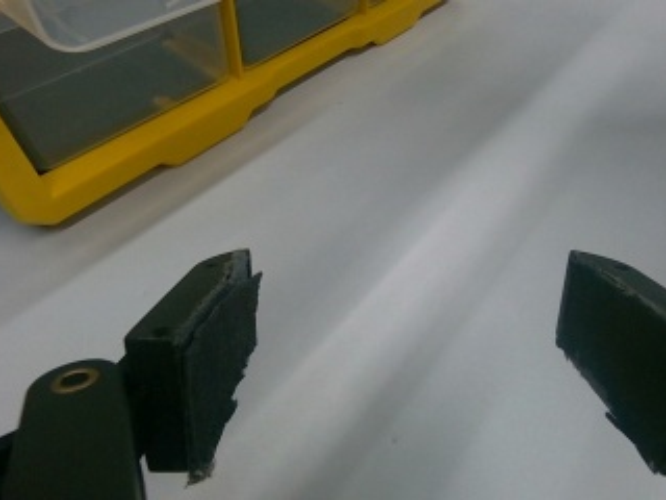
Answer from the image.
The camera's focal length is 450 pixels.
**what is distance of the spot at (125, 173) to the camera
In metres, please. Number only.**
0.245

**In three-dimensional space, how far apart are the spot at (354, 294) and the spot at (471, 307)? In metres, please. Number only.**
0.058

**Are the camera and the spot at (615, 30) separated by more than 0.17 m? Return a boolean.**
true

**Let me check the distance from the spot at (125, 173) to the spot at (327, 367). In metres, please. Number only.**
0.147

